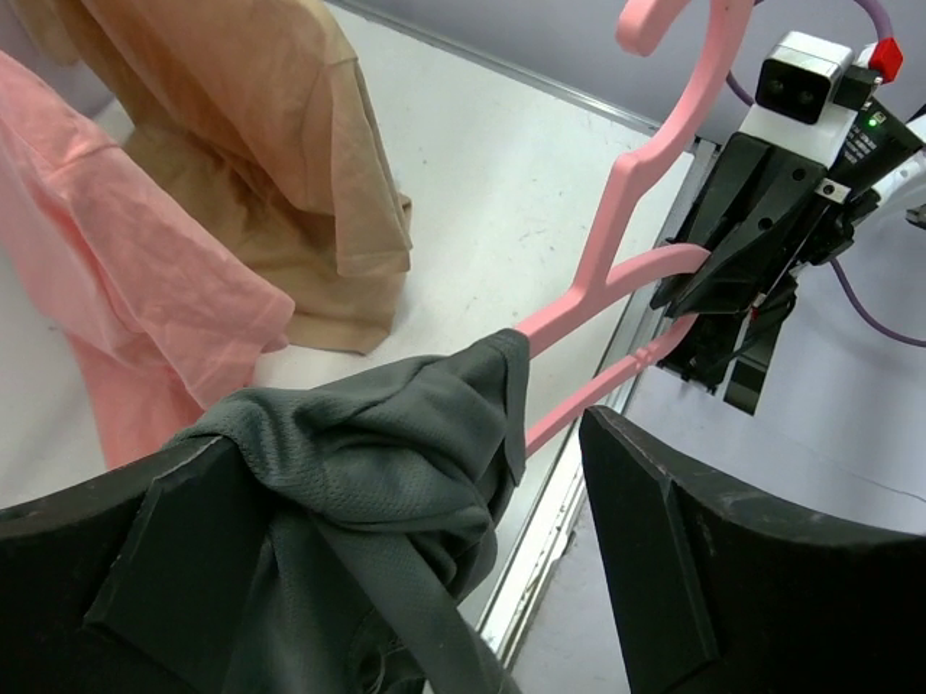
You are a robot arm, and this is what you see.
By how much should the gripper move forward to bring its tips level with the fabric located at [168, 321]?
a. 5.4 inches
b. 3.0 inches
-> a.
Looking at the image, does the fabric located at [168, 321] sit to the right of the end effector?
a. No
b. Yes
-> a.
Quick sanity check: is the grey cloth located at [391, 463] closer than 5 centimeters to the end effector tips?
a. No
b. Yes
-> b.
